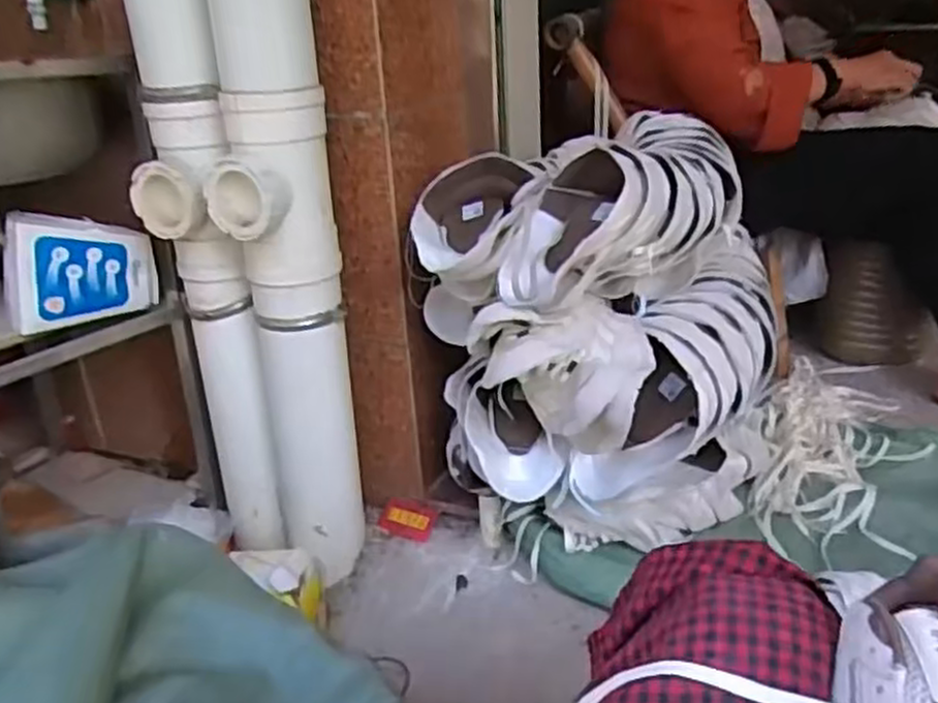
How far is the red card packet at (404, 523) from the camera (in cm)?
115.8
